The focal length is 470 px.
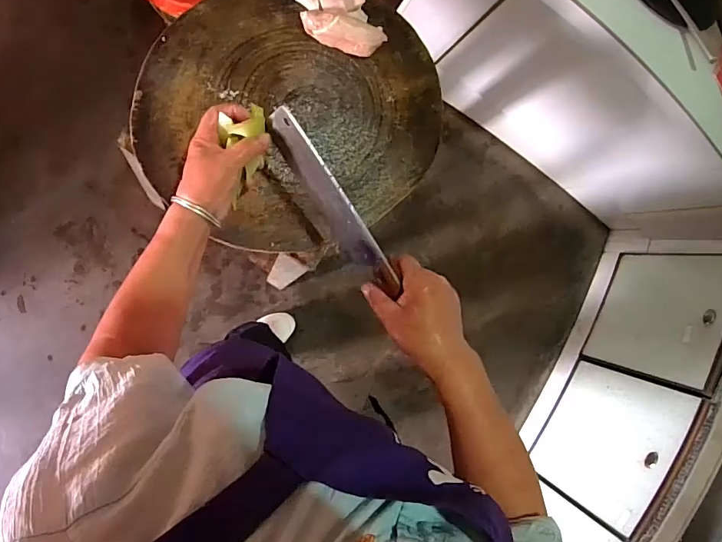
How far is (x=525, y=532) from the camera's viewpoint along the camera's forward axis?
0.353m

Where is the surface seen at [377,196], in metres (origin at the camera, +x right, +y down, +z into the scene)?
(0.023, -0.094, 0.601)

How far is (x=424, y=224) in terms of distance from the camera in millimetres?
1539

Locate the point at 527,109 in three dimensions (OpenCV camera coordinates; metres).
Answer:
(0.493, -0.443, 1.241)

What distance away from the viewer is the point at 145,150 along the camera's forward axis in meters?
0.520

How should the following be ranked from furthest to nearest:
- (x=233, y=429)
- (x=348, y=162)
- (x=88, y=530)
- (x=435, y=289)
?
1. (x=348, y=162)
2. (x=435, y=289)
3. (x=233, y=429)
4. (x=88, y=530)

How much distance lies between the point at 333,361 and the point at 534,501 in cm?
107.8

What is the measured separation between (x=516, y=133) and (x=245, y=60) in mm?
1085

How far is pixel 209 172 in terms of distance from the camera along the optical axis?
44.5cm

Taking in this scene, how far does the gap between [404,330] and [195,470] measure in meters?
0.269

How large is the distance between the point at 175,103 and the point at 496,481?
21.75 inches

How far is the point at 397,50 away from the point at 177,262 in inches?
16.36

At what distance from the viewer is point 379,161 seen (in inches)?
23.59

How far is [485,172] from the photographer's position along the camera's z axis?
1569 millimetres

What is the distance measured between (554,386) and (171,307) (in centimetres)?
147.7

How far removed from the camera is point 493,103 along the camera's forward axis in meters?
1.294

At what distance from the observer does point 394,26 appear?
608mm

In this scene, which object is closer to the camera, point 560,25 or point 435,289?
point 435,289

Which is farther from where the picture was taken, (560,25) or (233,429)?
(560,25)

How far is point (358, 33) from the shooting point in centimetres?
54.4

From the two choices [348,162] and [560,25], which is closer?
[348,162]

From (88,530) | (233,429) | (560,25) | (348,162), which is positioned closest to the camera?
(88,530)

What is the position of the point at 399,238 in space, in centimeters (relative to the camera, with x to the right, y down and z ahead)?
(12.5, -10.3, 152.2)
